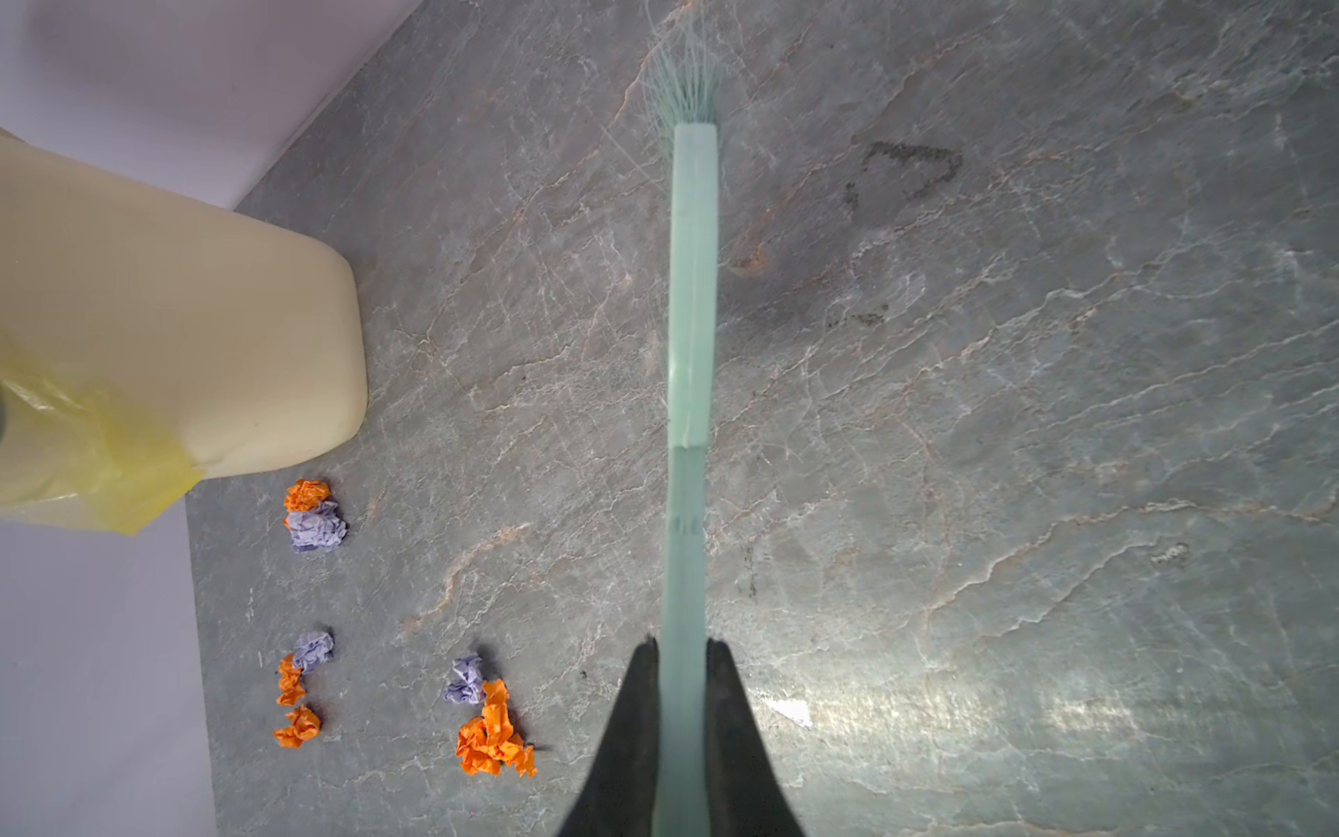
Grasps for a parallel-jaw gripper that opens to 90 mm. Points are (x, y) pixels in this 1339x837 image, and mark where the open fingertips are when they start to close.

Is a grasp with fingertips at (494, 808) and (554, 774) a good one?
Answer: No

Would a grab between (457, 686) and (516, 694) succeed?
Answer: Yes

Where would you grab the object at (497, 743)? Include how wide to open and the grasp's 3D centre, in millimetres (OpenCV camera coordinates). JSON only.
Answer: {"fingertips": [[504, 660], [509, 797]], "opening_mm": 88, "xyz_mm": [-119, 212, 327]}

